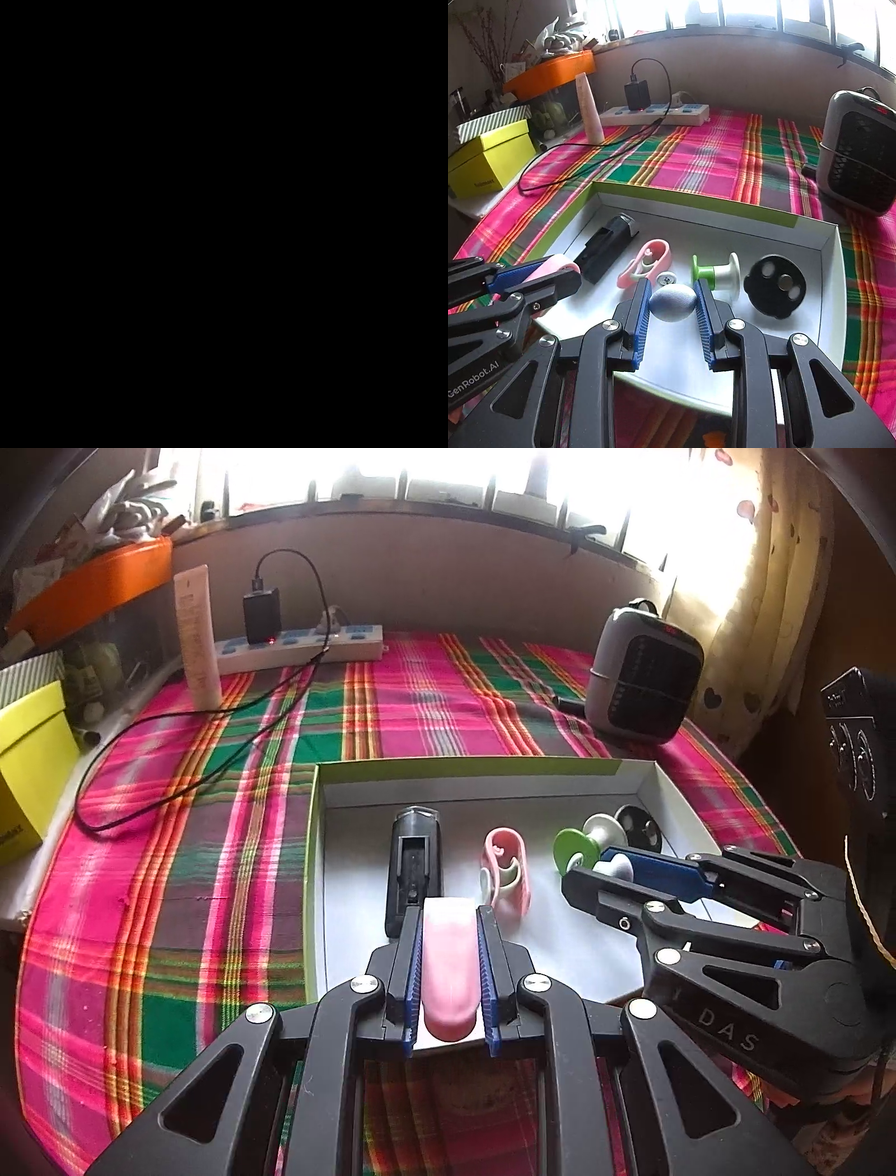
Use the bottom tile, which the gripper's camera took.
i need the depth for the green-and-white spool at (583, 841)
Measure in inches. Tell me briefly. -> That's 6.6 inches.
Give me the range from the camera to the upright tube at (197, 639). Measure in inches. Tell me briefly. -> I'd say 8.4 inches.
Judging from the image, how far is the black disc at (639, 827) from the grey heater at (645, 689), in inches? Tell me briefly. -> My estimate is 6.3 inches.
What's the depth of the grey heater at (645, 689) in this frame, in inches? Tell me briefly. -> The grey heater at (645, 689) sits about 10.5 inches away.
